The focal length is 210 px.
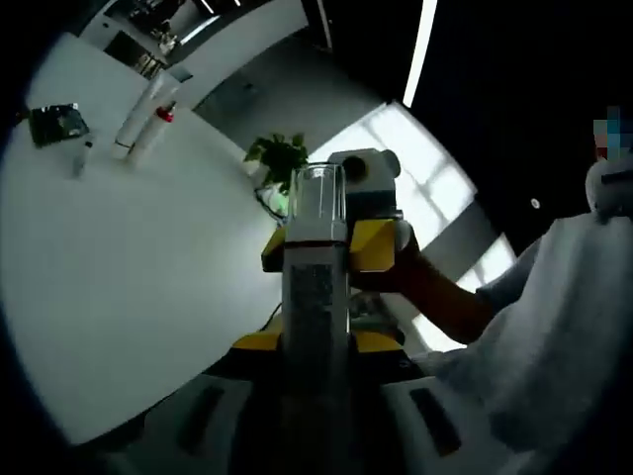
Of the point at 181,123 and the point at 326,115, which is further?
the point at 326,115

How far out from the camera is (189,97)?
1.905m

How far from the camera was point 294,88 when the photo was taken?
2475mm

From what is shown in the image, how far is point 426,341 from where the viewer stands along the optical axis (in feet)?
7.131

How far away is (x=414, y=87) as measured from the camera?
5.465 ft

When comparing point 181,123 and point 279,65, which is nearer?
point 181,123

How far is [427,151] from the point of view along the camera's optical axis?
230.1 centimetres

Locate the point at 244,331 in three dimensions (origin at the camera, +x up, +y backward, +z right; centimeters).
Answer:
(-15.8, -31.4, -12.8)

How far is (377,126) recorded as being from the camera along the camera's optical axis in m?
2.391

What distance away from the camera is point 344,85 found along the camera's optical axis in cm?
241.7

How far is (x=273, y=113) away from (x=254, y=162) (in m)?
1.773

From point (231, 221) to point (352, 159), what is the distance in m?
0.464

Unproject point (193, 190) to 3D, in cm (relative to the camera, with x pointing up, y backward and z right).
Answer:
(12.0, -45.7, -32.5)

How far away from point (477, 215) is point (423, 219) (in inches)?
32.35

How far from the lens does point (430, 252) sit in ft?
7.397

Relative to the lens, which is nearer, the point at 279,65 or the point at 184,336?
the point at 184,336

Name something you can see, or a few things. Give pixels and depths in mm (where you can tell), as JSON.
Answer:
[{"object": "white sleeve", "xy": [554, 326]}, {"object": "potted plant", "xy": [279, 159], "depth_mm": 1026}, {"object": "green packet", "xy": [59, 123]}, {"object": "tall bottle", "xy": [317, 288], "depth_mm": 80}, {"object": "red-capped bottle", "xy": [159, 121], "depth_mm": 252}, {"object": "white tube", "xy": [137, 111]}]

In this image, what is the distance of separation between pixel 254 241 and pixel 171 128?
0.527 m
